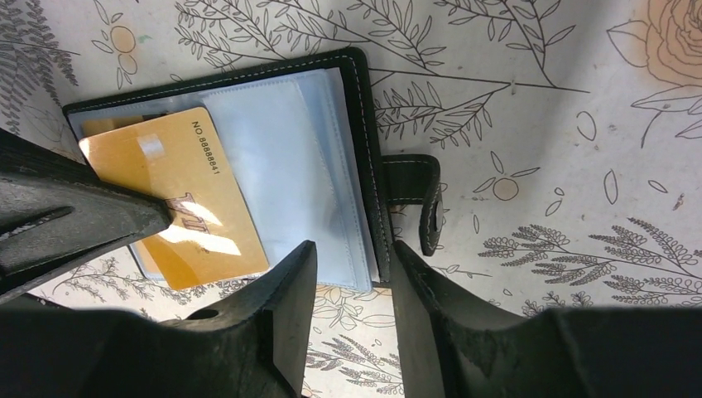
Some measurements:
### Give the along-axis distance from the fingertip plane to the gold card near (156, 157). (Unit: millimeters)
33 mm

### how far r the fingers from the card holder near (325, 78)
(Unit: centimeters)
6.7 cm

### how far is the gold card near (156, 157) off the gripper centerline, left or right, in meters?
left: 0.085 m

